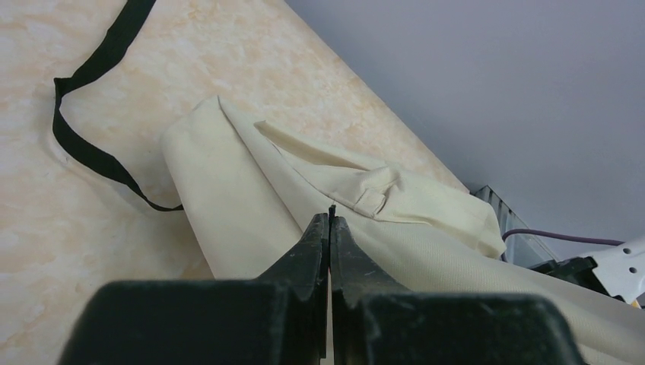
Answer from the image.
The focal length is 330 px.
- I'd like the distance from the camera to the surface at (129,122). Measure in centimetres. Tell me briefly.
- The depth of the surface at (129,122) is 32.5 cm.
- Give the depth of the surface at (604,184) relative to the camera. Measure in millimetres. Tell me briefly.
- Looking through the camera, the surface at (604,184) is about 608 mm away.
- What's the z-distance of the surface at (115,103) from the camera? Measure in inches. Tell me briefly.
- Relative to the camera, the surface at (115,103) sits at a depth of 12.9 in.
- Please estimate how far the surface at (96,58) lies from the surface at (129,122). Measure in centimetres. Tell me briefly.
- distance from the surface at (96,58) to the surface at (129,122) is roughly 8.0 cm
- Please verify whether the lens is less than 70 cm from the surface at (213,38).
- yep
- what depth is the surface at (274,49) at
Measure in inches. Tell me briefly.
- The z-distance from the camera to the surface at (274,49) is 21.0 in.
